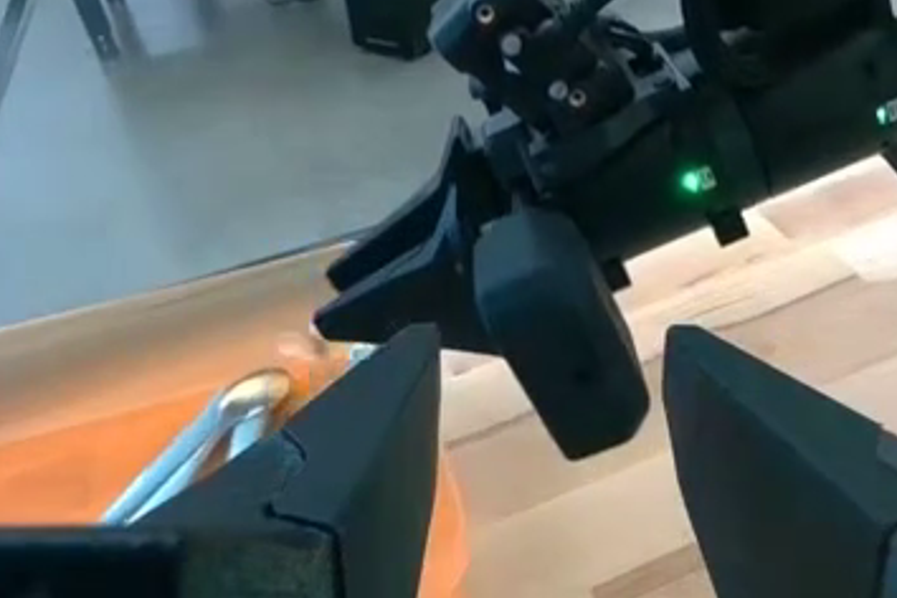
which way in the cam pic up or down so the jaws face the utensil at (259, 388)
Reply in plain English. Down, in the image.
How far across, left or right, is the utensil at (259, 388) from the jaws? Reply in plain English. Around 12.4 centimetres left.
What advance is still needed to bring the fingertips level with the utensil at (259, 388)? Reply in plain English. It's 27.0 centimetres.
